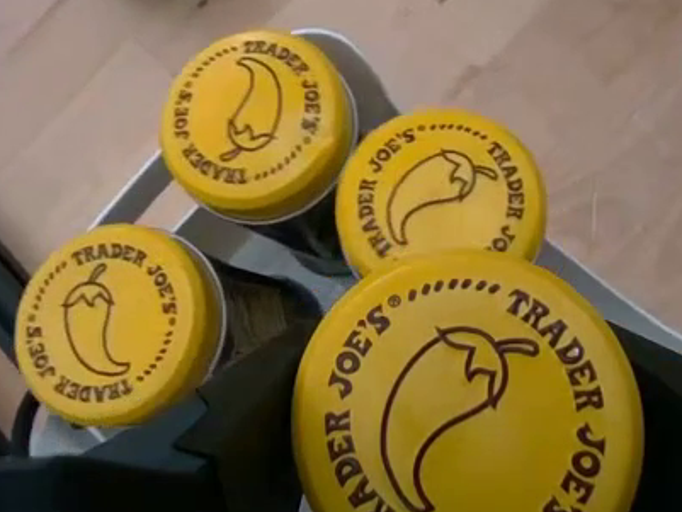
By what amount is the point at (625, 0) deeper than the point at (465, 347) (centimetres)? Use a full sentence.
Relative to the point at (465, 347), the point at (625, 0) is further back by 15.7 cm.
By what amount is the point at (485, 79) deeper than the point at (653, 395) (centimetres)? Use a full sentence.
Relative to the point at (653, 395), the point at (485, 79) is further back by 16.7 cm.
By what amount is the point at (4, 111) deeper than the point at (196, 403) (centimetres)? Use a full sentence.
Relative to the point at (196, 403), the point at (4, 111) is further back by 21.2 cm.
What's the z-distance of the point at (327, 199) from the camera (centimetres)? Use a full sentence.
From where the picture was taken, the point at (327, 199) is about 13.6 cm away.
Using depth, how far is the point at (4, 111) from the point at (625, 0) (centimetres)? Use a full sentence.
The distance of the point at (4, 111) from the point at (625, 0) is about 29.7 cm.
